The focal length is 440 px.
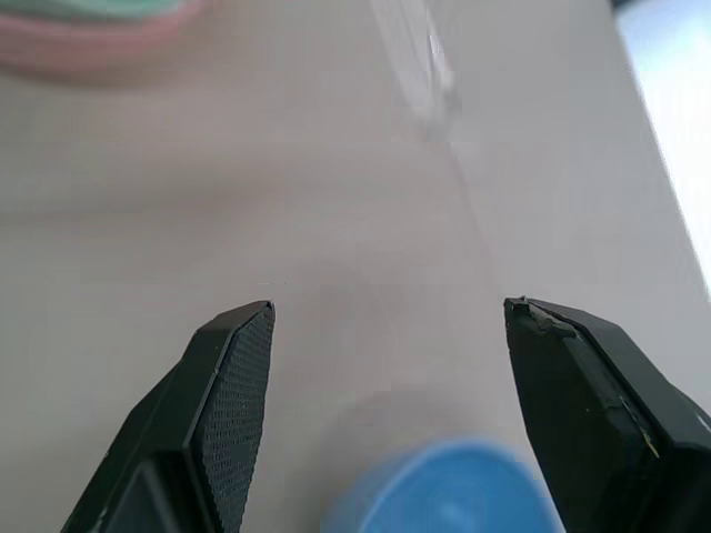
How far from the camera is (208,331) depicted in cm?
8.0

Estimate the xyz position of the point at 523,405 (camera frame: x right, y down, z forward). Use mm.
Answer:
(37, 30, 93)

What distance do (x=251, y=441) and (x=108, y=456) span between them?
1.06 inches

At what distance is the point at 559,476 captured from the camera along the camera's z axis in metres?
0.08

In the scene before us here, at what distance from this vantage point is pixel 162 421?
2.43 inches

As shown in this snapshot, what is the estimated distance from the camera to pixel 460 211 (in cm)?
32.8

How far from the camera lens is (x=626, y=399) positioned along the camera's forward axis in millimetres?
63

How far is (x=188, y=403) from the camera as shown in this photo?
0.209 ft

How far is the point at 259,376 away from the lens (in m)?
0.09

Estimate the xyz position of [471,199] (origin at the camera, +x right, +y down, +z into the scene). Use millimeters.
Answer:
(94, -52, 339)

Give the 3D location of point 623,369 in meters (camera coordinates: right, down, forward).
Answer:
(0.042, 0.016, 0.066)

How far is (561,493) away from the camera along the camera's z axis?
0.07 m

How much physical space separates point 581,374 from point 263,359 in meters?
0.06

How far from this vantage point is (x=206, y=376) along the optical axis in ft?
0.22
